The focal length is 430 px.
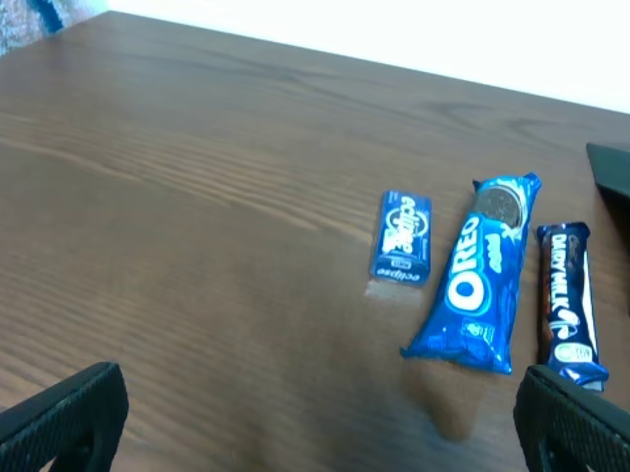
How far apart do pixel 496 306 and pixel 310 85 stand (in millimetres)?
368

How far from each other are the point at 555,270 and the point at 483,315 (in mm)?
86

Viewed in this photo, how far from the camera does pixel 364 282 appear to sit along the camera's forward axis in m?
0.30

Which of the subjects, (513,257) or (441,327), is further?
(513,257)

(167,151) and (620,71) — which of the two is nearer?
(167,151)

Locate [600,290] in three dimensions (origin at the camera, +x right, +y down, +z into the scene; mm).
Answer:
(210, 40, 310)

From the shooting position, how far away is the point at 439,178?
1.300 feet

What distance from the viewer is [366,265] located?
0.31 metres

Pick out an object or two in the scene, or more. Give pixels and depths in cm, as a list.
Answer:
- chocolate bar (568, 304): 26.3 cm
- small packet (400, 236): 30.2 cm
- Oreo pack (481, 273): 25.8 cm

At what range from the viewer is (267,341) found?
26.1cm

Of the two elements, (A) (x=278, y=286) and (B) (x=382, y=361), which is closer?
(B) (x=382, y=361)

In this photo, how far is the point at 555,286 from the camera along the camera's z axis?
0.28 metres

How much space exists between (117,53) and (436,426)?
563 millimetres

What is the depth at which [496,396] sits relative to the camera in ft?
0.80

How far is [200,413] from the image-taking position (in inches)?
8.93

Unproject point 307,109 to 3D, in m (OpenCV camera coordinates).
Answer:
(-0.008, -0.140, 0.472)

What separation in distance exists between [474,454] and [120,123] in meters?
0.41

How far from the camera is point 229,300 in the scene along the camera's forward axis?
0.28 m
